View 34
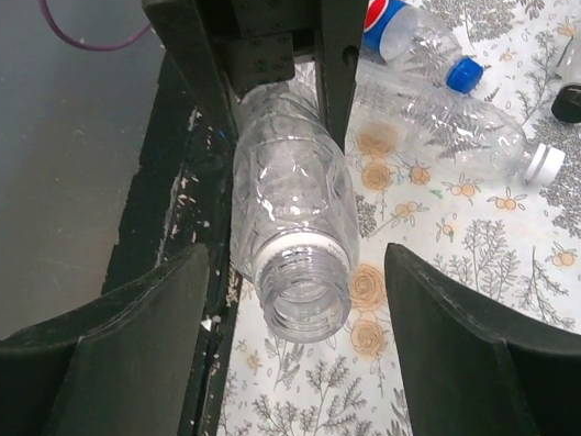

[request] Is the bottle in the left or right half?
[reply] Right.
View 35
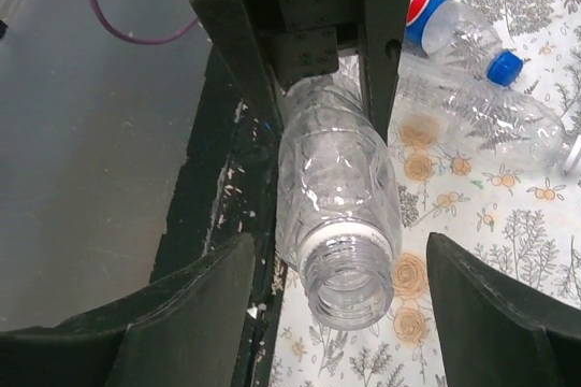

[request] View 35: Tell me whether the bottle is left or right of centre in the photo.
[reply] Right.
